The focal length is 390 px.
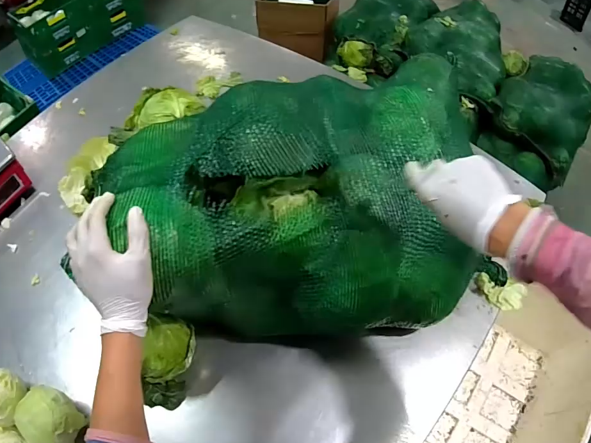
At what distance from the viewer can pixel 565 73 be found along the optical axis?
135.2 centimetres

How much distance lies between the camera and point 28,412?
453 millimetres

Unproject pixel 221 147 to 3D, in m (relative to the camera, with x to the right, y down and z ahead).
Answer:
(-0.087, -0.088, 0.457)

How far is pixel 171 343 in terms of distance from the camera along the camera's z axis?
1.805ft

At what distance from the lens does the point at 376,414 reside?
0.681 m

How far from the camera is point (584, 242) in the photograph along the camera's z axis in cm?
26.0

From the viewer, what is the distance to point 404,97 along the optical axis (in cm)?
56.9

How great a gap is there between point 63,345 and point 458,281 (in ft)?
2.356

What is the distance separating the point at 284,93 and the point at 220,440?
54.2 cm

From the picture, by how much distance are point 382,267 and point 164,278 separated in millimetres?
301

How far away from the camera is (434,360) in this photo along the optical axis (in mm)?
644

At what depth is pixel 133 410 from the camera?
0.319 m

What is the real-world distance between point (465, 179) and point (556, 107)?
1.409 m

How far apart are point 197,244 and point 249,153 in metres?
0.126

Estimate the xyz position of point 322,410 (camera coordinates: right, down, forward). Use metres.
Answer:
(0.047, 0.306, 0.587)

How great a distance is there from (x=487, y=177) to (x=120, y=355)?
1.263 ft

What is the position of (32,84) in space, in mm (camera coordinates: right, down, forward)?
(-1768, -979, 2129)

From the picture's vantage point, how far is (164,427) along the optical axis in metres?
0.560
